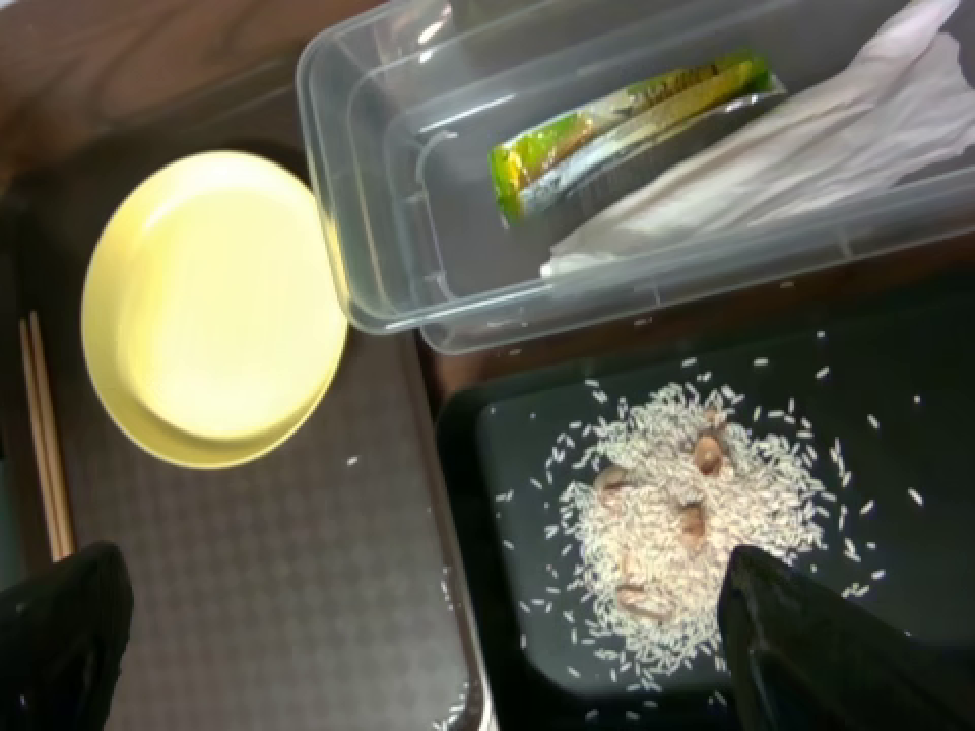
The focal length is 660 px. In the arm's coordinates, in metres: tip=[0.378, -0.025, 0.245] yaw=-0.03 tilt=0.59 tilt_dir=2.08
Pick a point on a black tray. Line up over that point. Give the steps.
Black tray: pixel (957, 342)
Going straight down, the gripper lands at: (579, 465)
Error right in the image ≈ 0.159 m
Error up in the image ≈ 0.058 m
Image right, in the arm's axes = (cos(yaw), sin(yaw)) = (cos(-0.03), sin(-0.03)) = (1.000, -0.030)
Image up, in the arm's axes = (-sin(yaw), cos(yaw)) = (0.030, 1.000)
Move = error right × image right + error up × image up = 0.159 × (1.000, -0.030) + 0.058 × (0.030, 1.000) = (0.161, 0.053) m
Goal = tip + move = (0.378, -0.025) + (0.161, 0.053) = (0.539, 0.028) m
Length of the move = √(0.161² + 0.053²) = 0.169 m
Lined up before moving (within 0.02 m)? 0.169 ≥ 0.02, so no
